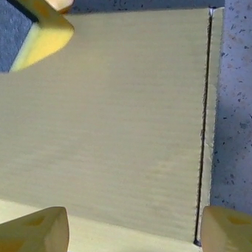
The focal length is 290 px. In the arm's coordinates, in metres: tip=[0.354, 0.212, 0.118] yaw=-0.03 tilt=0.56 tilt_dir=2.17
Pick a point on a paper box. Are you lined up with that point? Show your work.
Paper box: pixel (84, 134)
Where the gripper would land: (179, 172)
Error right in the picture ≈ -0.061 m
Error up in the picture ≈ 0.020 m
Picture right, in the arm's axes = (cos(yaw), sin(yaw)) = (cos(-0.03), sin(-0.03)) = (1.000, -0.030)
Picture up, in the arm's axes = (-sin(yaw), cos(yaw)) = (0.030, 1.000)
Move = error right · picture right + error up · picture up = -0.061 · (1.000, -0.030) + 0.020 · (0.030, 1.000) = (-0.060, 0.022) m
Goal = tip + move = (0.354, 0.212) + (-0.060, 0.022) = (0.294, 0.234) m
Distance to move = √((-0.060)² + 0.022²) = 0.064 m
Lined up (within 0.02 m)? 0.064 ≥ 0.02, so no
